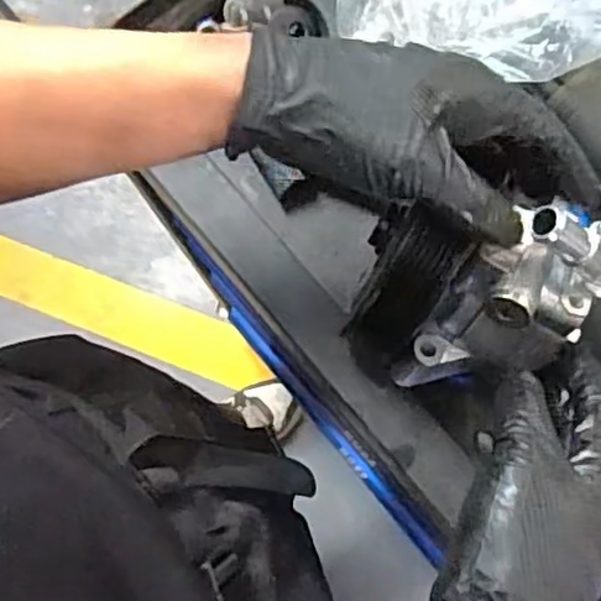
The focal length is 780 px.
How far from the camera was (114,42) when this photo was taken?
347mm

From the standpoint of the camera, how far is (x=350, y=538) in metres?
1.24

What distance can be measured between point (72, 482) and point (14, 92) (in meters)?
0.16

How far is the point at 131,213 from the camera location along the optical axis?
1.55 meters

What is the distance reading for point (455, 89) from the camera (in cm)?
35.3

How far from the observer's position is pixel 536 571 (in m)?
0.29

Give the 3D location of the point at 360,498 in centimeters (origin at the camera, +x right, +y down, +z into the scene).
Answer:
(9.9, 32.2, 125.0)

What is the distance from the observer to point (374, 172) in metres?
0.34

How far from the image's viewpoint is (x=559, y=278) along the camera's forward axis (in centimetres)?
37.8

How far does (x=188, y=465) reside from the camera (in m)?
0.43

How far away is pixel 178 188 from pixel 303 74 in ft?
0.57

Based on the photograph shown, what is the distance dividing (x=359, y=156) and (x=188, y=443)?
0.20 meters

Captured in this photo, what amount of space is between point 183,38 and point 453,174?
13.1 cm

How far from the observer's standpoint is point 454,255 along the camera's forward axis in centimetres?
37.0

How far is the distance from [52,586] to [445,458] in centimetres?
23.5

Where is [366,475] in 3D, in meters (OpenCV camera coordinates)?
(0.096, 0.248, 1.095)

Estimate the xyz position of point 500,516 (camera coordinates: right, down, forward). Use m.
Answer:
(0.079, 0.086, 0.301)

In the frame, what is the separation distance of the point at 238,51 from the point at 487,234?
5.29 inches
